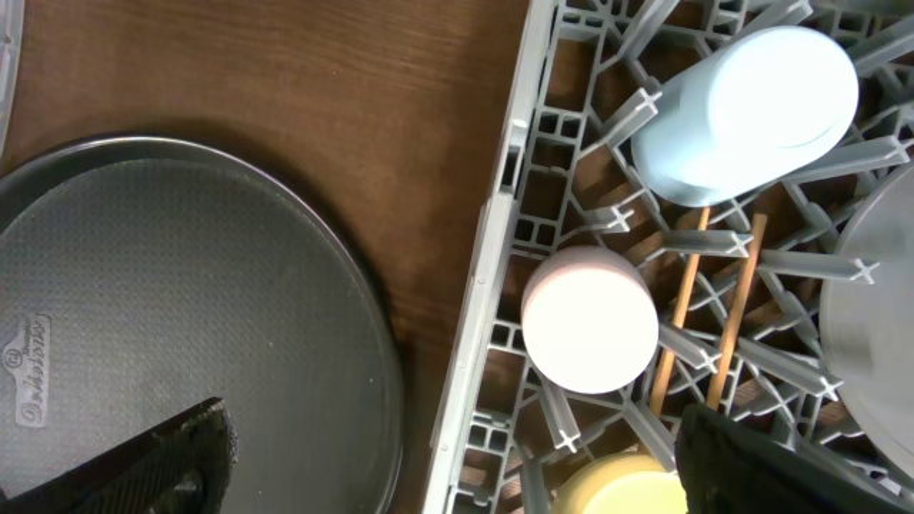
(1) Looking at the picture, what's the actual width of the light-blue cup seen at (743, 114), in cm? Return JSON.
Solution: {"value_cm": 6.1}
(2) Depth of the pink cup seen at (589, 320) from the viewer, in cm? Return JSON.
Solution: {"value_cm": 19.9}
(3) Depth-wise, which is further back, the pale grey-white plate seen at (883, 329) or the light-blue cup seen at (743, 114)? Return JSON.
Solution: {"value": "pale grey-white plate"}
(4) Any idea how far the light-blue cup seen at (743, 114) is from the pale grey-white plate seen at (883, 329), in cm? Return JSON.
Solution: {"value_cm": 13.7}
